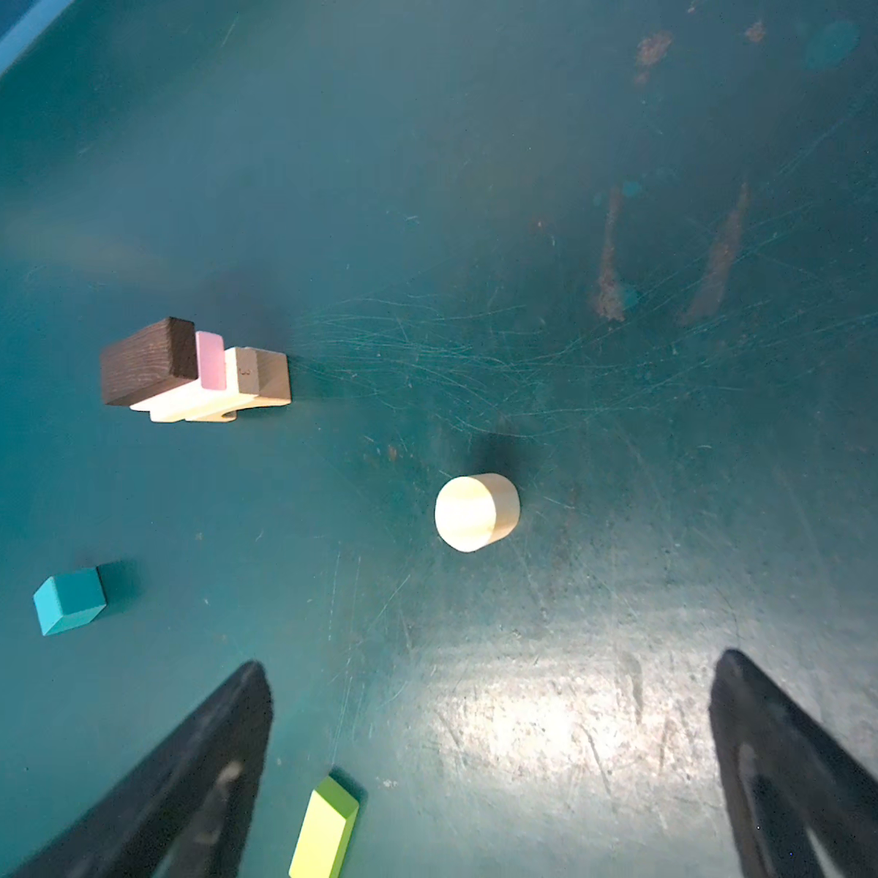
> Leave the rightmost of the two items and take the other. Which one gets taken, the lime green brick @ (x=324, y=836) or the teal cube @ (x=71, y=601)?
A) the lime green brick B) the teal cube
B
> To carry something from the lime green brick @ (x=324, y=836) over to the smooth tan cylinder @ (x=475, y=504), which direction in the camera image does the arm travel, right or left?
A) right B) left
A
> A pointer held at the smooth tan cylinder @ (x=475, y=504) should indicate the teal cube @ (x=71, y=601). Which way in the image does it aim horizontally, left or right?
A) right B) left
B
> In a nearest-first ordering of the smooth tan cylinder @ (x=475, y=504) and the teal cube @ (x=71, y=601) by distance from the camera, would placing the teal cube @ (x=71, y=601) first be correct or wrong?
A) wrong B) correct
A
